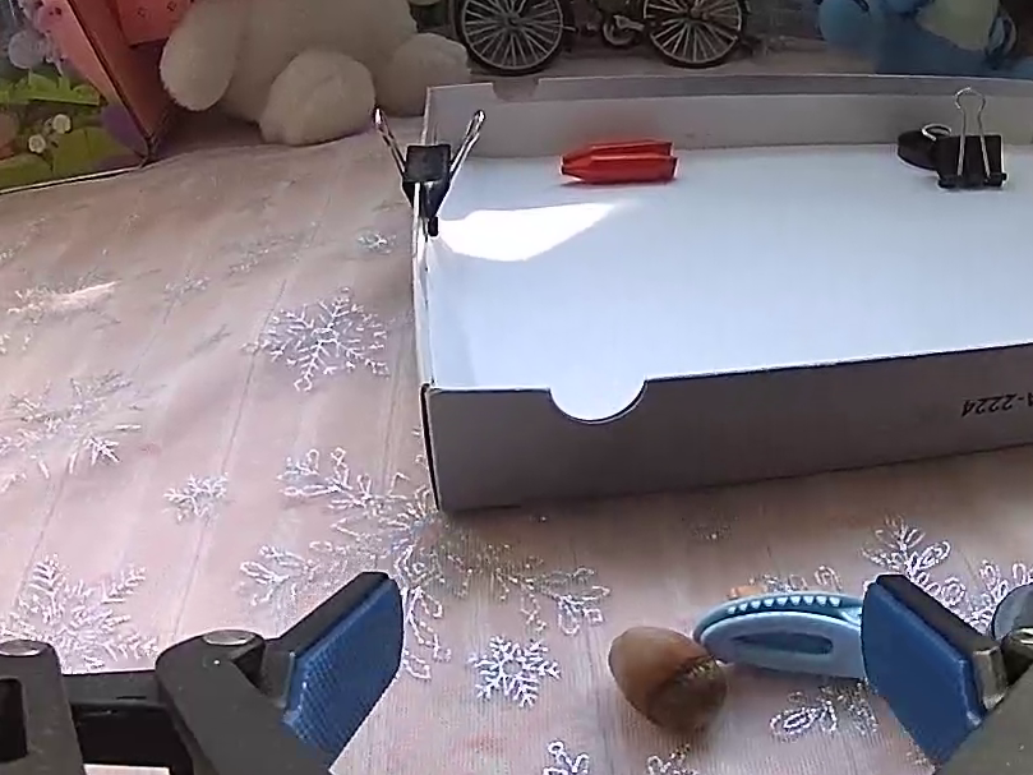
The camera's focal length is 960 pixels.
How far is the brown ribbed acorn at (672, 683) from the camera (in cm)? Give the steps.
Physical span ≈ 2.3 cm
Edges: (616, 638), (712, 715)
Apparent span = sqrt((712 - 616)^2 + (715 - 638)^2) = 123 px
Distance = focal length * physical span / apparent span = 960 * 2.3 / 123 = 18.0 cm
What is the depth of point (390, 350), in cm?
27.6
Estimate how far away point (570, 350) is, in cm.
27.4
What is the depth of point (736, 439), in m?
0.220
